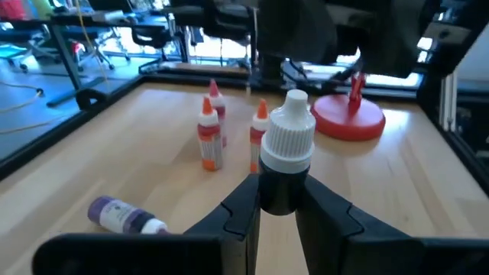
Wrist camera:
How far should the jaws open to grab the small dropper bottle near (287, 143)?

The small dropper bottle near (287, 143): about 0.7 inches.

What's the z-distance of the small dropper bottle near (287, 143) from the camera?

That's 3.1 inches.

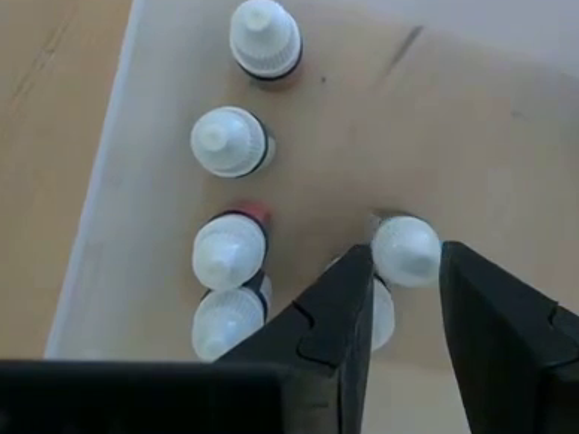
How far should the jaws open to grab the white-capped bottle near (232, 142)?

The white-capped bottle near (232, 142): about 0.7 inches.

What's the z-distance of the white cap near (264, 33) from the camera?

That's 4.4 inches.

